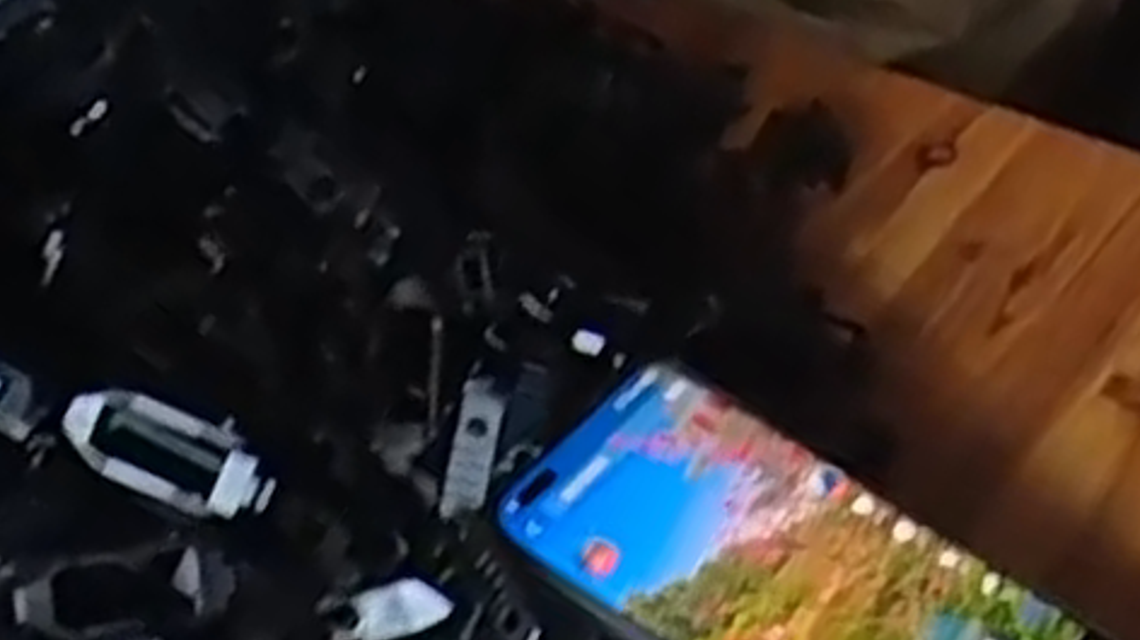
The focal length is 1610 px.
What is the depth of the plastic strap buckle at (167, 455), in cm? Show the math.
Edges: (63, 414), (270, 496)
Real span: about 5.4 cm
Apparent span = sqrt((270 - 63)^2 + (496 - 414)^2) = 223 px
Depth = focal length * real span / apparent span = 1610 * 5.4 / 223 = 39.0 cm
